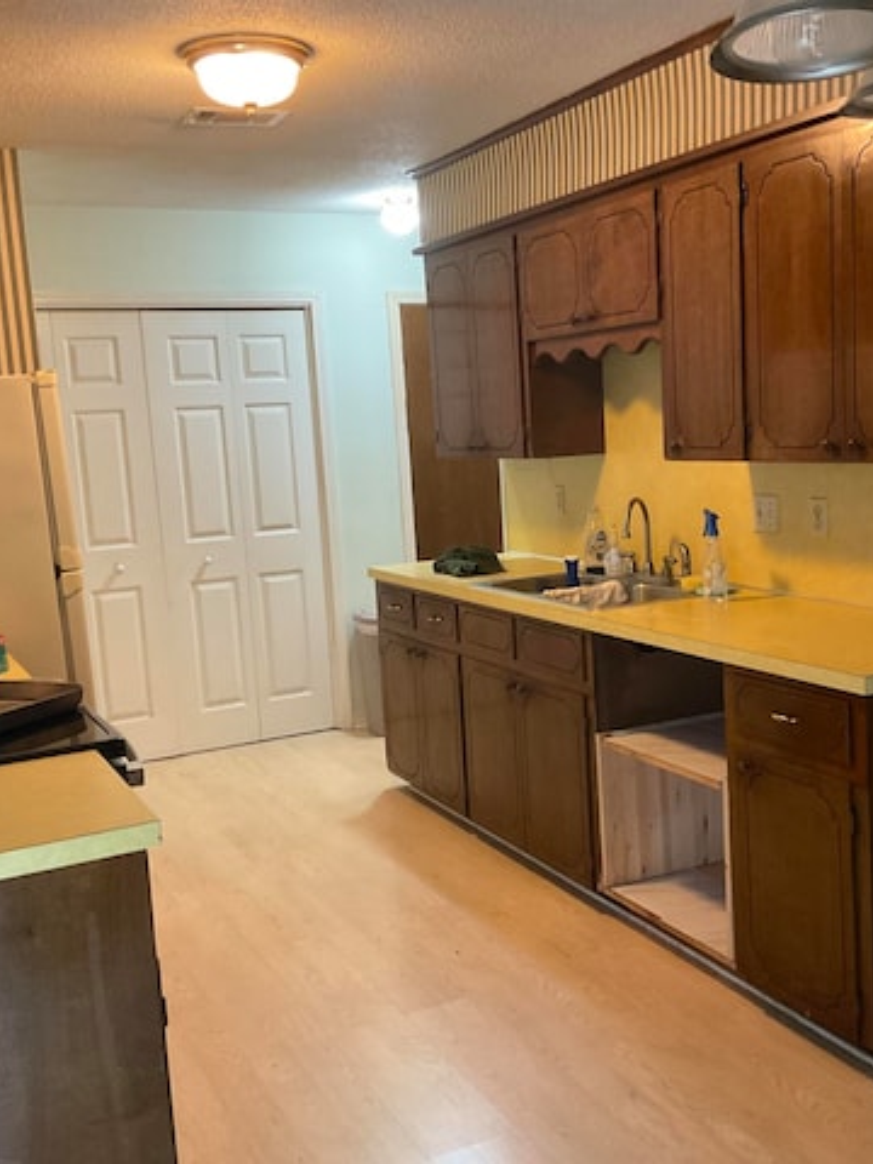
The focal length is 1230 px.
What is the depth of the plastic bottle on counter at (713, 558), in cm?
365.8
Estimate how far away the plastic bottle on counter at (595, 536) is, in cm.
440.6
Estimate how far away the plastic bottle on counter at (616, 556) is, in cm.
413.7
